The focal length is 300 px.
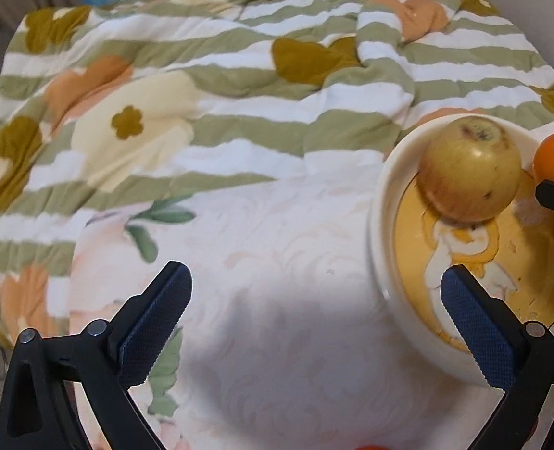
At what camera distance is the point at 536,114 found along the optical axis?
353 millimetres

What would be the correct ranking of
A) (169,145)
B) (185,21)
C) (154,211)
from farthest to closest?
1. (185,21)
2. (169,145)
3. (154,211)

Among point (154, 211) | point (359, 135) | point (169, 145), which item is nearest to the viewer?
point (154, 211)

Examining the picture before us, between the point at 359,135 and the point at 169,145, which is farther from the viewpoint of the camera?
the point at 169,145

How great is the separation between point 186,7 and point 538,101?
0.823 meters

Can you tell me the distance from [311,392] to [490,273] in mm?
142

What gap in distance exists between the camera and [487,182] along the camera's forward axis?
0.449 ft

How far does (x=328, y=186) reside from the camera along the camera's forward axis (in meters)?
0.221

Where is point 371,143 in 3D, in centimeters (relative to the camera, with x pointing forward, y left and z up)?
(38.7, -13.2, 11.3)

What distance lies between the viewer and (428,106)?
44.9 centimetres

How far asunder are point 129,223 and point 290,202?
5.20 inches

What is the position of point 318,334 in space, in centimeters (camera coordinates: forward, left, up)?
(17.4, -2.3, -6.9)

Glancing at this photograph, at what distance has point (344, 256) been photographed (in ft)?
0.627

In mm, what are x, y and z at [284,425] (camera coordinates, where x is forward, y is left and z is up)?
(153, 0, -126)

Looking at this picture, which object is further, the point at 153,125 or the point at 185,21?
the point at 185,21

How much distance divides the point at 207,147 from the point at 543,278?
0.475 metres

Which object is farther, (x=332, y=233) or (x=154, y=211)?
(x=154, y=211)

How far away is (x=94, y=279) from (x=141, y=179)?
0.993 ft

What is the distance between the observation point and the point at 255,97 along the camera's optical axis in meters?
0.507

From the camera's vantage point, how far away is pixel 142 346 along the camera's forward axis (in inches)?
2.98

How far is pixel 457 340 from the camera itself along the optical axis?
15.2 cm

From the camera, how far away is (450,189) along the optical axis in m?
0.153

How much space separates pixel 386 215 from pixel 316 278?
0.195 feet
